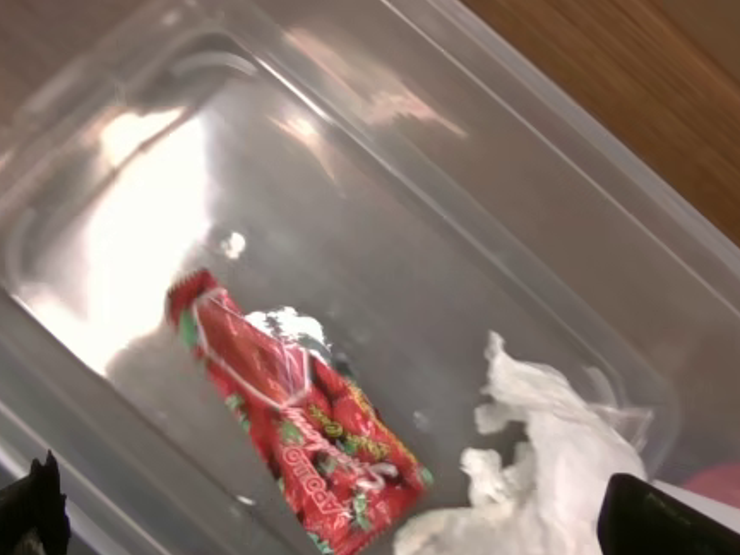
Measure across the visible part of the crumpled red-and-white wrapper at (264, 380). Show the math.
Actual span ~ 13.7 cm
Edges: (182, 280), (388, 529)
Apparent span = sqrt((388 - 182)**2 + (529 - 280)**2) = 323 px
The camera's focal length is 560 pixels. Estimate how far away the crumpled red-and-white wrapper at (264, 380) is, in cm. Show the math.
Distance = focal length * actual span / apparent span = 560 * 13.7 / 323 = 23.8 cm
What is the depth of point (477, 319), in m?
0.27
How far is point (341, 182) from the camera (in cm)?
26.7
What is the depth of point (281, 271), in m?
0.26
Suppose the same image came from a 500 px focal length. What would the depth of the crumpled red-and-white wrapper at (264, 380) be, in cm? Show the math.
Distance = focal length * actual span / apparent span = 500 * 13.7 / 323 = 21.2 cm
